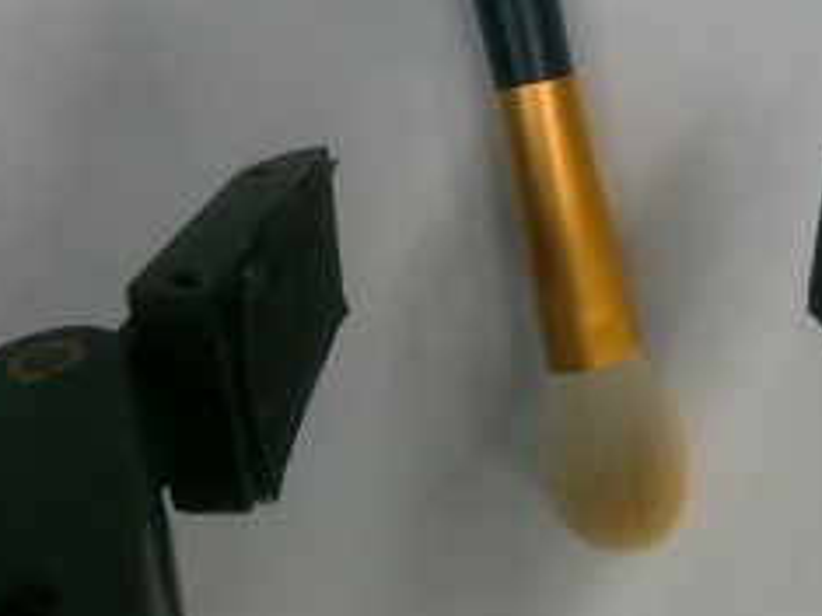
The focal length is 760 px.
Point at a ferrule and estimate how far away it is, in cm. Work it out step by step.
Pixel: (564, 229)
Edges: (539, 81), (595, 370)
Size in the image = √((595 - 539)² + (370 - 81)²) = 294 px
Real size ≈ 4.5 cm
Distance from the camera = focal length × real size / size in the image = 760 × 4.5 / 294 = 11.6 cm
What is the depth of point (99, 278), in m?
0.125
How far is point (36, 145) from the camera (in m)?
0.121
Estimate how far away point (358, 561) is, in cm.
13.7
